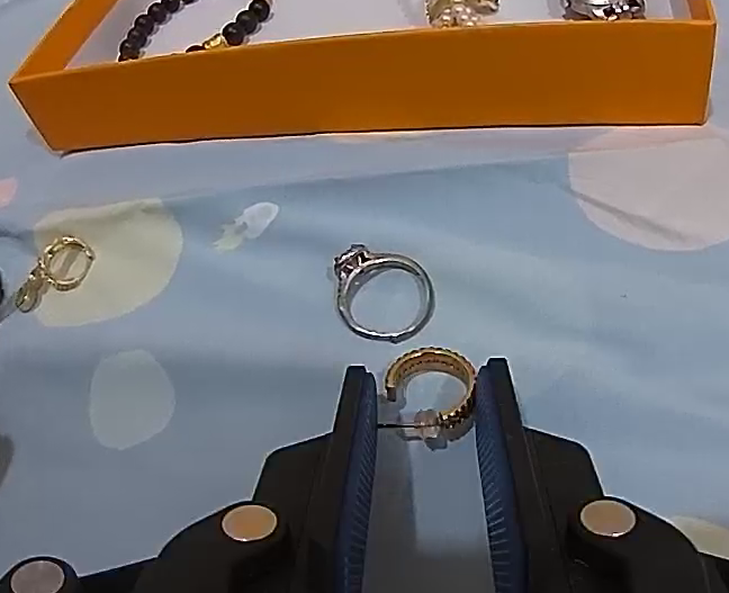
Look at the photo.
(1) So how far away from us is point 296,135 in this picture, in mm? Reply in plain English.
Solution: From where the picture was taken, point 296,135 is about 191 mm away.
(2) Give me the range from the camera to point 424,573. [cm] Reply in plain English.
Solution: From the viewpoint of this photo, point 424,573 is 11.7 cm away.
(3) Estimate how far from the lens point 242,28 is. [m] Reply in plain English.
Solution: The depth of point 242,28 is 0.229 m.
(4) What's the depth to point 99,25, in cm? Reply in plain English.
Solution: The distance from the camera to point 99,25 is 23.5 cm.
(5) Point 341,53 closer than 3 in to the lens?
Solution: No
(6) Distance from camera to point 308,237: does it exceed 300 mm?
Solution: No
